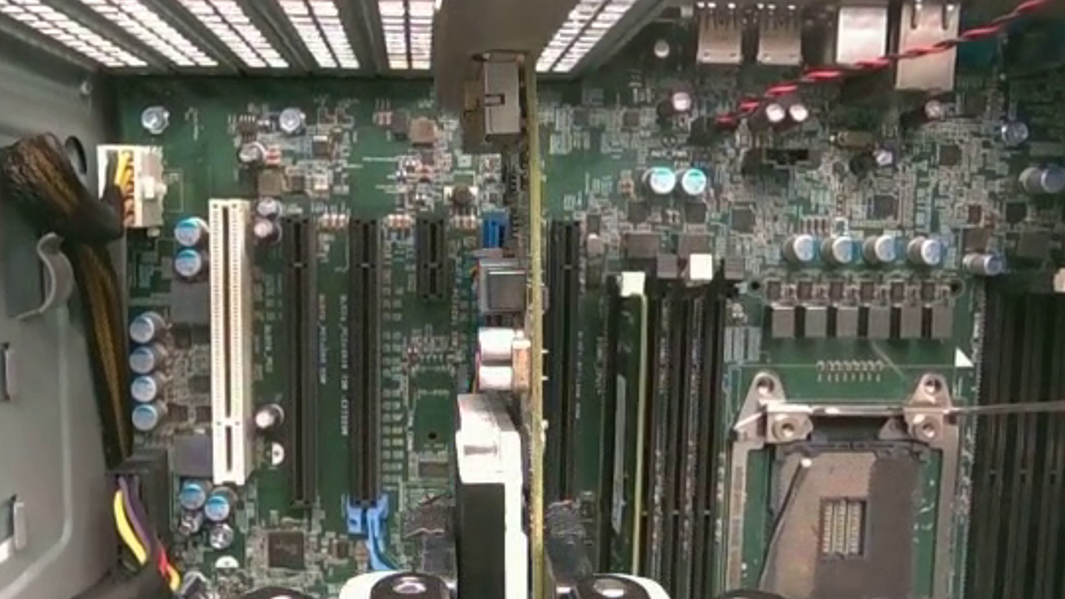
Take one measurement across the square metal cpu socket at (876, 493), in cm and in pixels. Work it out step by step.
Real size ≈ 7.5 cm
Endpoints: (735, 488), (956, 497)
Size in the image = sqrt((956 - 735)^2 + (497 - 488)^2) = 221 px
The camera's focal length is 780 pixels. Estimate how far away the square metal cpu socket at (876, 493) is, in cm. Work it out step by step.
Depth = focal length * real size / size in the image = 780 * 7.5 / 221 = 26.5 cm
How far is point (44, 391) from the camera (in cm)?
20.6
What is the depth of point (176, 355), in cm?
24.3
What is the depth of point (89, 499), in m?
0.232
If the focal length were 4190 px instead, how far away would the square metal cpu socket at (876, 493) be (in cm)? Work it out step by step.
Depth = focal length * real size / size in the image = 4190 * 7.5 / 221 = 142.2 cm
